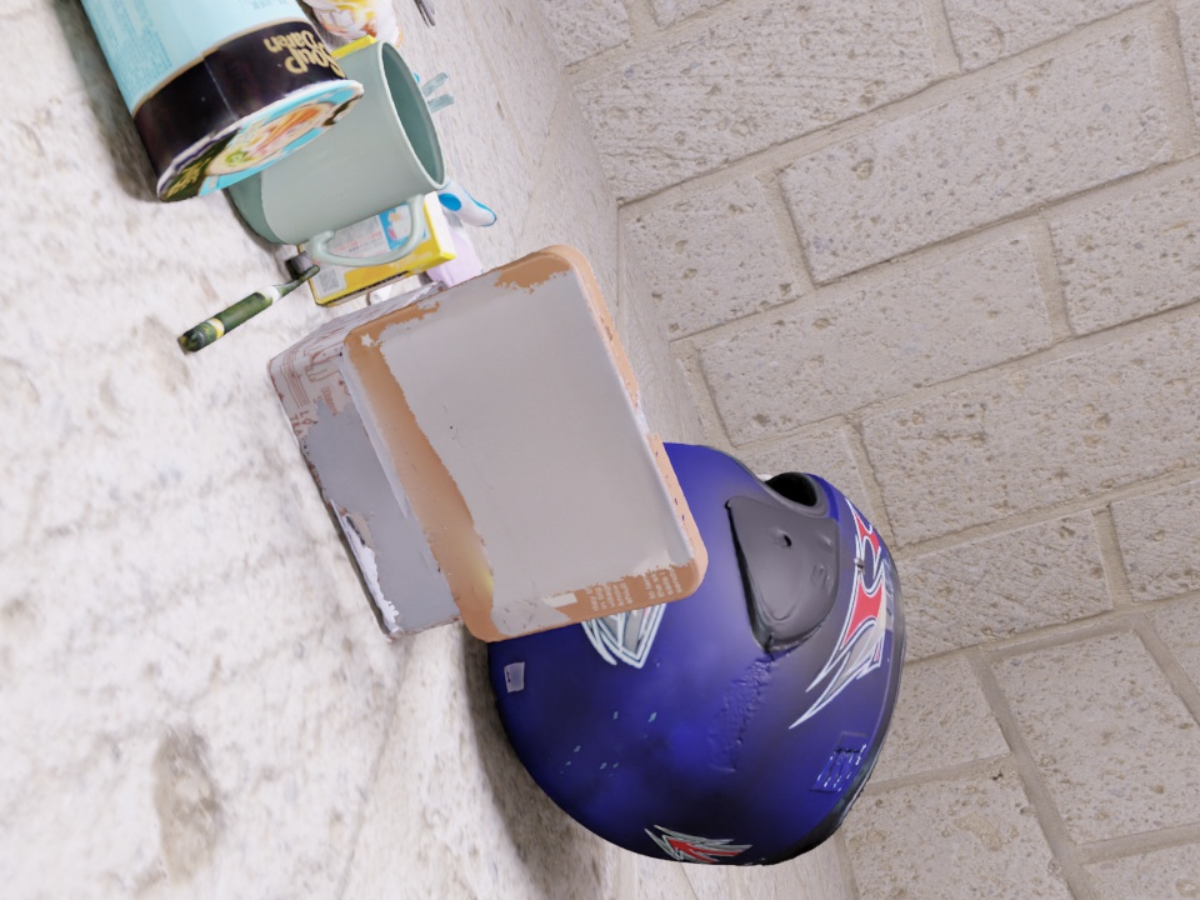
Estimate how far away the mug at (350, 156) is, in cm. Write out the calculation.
Opposite edges: (227, 192), (430, 111)
Real size across the line of sight ≈ 12.1 cm
Apparent size = √((430 - 227)² + (192 - 111)²) = 219 px
Focal length ≈ 1150 px
Depth = focal length · real size / apparent size = 1150 · 12.1 / 219 = 63.5 cm
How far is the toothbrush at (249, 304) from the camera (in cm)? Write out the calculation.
Opposite edges: (182, 352), (311, 260)
Real size across the line of sight ≈ 8.3 cm
Apparent size = √((311 - 182)² + (352 - 260)²) = 158 px
Depth = focal length · real size / apparent size = 1150 · 8.3 / 158 = 60.4 cm
